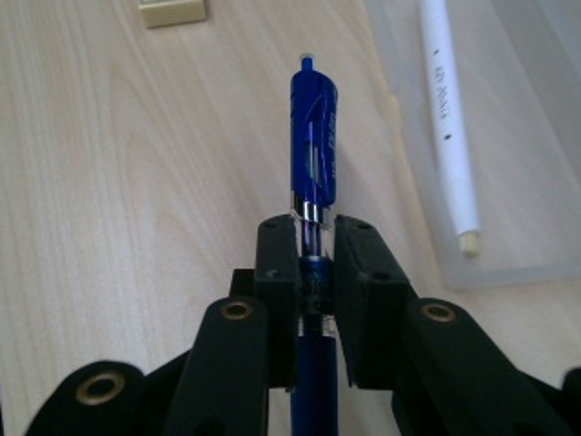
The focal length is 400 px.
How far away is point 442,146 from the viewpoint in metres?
0.159

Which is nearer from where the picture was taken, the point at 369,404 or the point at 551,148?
the point at 369,404

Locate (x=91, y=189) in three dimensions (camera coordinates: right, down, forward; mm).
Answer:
(-83, -12, 160)

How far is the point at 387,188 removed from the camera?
0.165m

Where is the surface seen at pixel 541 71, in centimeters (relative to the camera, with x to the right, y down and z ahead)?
(12.1, -7.1, 19.4)

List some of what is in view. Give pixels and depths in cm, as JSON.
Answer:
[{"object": "white pen", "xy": [449, 128], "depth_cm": 16.1}, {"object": "blue pen", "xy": [315, 155], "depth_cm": 9.9}]

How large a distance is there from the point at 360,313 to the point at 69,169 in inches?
5.78

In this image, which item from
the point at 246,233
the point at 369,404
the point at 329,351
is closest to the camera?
the point at 329,351

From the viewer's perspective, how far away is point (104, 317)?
0.455 ft

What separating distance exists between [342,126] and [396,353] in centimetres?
12.6

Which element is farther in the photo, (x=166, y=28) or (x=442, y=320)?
(x=166, y=28)

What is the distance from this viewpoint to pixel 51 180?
0.528ft

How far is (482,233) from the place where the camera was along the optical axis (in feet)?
0.516

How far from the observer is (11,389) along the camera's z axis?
12.7 cm

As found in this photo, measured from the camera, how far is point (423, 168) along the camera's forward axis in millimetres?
170

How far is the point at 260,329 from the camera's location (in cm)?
6.0

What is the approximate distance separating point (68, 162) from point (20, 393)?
0.091 meters
